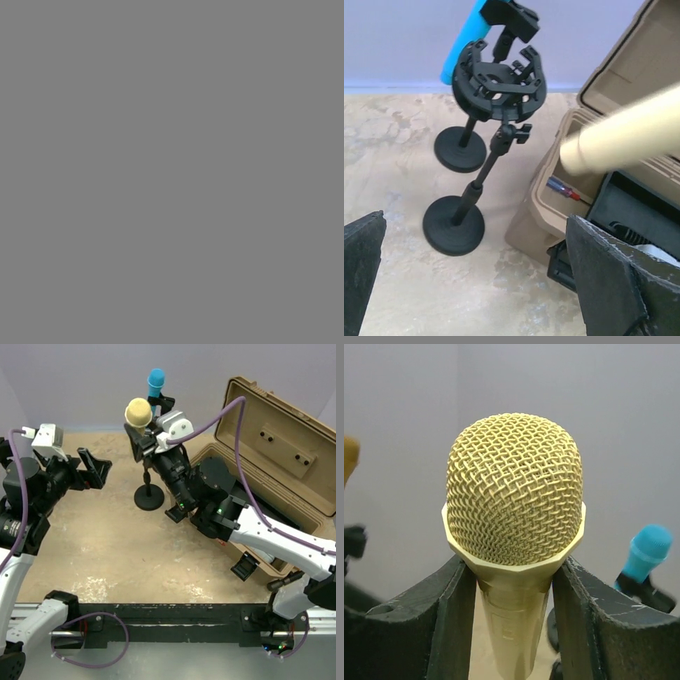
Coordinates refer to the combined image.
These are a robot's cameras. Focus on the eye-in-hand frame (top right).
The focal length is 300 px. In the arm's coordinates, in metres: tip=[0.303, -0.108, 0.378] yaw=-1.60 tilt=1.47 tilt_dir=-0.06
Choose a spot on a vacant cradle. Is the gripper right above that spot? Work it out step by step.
Vacant cradle: pixel (498, 84)
Going straight down, the gripper lands at: (409, 327)
Gap right in the picture ≈ 0.033 m
Gap up in the picture ≈ 0.181 m
Picture right, in the arm's axes = (cos(yaw), sin(yaw)) = (cos(-1.60), sin(-1.60)) = (-0.029, -1.000)
Picture up, in the arm's axes = (-sin(yaw), cos(yaw)) = (1.000, -0.029)
Move = gap right × picture right + gap up × picture up = 0.033 × (-0.029, -1.000) + 0.181 × (1.000, -0.029) = (0.180, -0.038) m
New position = tip + move = (0.303, -0.108) + (0.180, -0.038) = (0.483, -0.146) m
Length of the move = √(0.180² + (-0.038)²) = 0.184 m
Lined up (within 0.02 m)? 0.184 ≥ 0.02, so no
